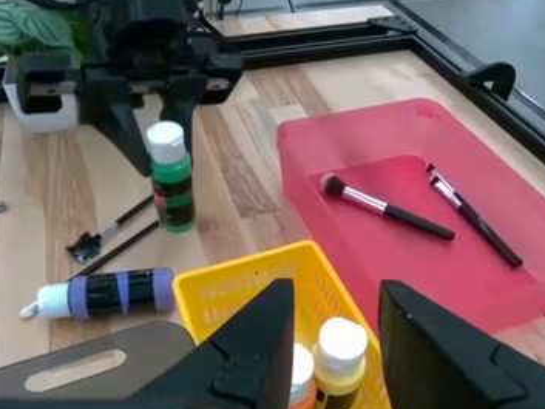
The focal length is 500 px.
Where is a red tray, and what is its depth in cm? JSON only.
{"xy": [371, 144], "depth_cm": 55.4}
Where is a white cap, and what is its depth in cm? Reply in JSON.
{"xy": [164, 133], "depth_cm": 38.4}
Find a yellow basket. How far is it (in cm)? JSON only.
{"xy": [216, 289], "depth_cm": 37.5}
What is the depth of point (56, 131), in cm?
58.4
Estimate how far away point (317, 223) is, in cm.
44.6
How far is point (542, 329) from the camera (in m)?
0.412
